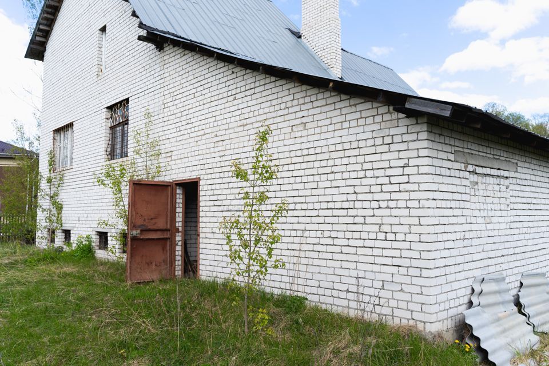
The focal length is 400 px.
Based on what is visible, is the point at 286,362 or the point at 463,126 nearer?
the point at 286,362

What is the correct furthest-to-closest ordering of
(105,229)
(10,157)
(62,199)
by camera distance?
1. (10,157)
2. (62,199)
3. (105,229)

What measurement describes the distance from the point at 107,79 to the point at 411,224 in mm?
8710

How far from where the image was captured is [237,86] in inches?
262

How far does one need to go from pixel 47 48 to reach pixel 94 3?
3.76 metres

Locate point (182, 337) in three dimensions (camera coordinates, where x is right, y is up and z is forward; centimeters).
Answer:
(-99, -166, 432)

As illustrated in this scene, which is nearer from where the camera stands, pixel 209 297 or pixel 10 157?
pixel 209 297

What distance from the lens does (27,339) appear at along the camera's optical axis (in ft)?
14.8

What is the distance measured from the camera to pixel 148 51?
8727 millimetres

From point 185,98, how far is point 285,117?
9.04ft

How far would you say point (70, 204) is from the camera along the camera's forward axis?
444 inches

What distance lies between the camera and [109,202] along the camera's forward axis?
9562mm

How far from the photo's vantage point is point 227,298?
567 centimetres

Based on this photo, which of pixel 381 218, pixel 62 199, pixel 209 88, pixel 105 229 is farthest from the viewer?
pixel 62 199

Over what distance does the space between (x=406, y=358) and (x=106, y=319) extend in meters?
3.45

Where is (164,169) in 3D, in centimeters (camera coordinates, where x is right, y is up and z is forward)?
(-221, 27, 807)

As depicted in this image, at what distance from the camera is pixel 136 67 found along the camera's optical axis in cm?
913

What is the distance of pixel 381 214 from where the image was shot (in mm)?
4652

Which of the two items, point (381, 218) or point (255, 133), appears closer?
point (381, 218)

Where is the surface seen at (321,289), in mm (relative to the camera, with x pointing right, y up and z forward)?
(612, -1384, 5215)

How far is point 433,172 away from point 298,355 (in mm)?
2357

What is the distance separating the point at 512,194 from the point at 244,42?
6.28 metres

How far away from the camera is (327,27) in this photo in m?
10.1
